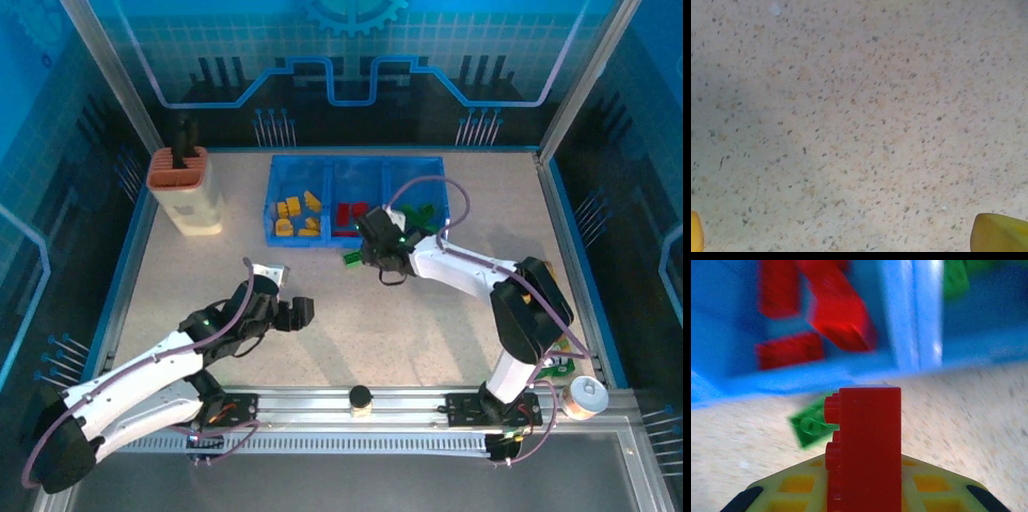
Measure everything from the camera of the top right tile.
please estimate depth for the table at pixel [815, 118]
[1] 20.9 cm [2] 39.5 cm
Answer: 1
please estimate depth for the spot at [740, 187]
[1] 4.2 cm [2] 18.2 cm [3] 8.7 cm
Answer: 2
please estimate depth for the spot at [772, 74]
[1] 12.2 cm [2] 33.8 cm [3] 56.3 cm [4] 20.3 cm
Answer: 4
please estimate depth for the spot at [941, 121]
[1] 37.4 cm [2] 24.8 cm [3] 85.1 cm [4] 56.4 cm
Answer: 2
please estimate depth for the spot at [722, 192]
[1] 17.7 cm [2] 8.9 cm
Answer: 1
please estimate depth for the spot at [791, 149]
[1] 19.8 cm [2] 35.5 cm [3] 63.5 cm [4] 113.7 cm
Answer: 1
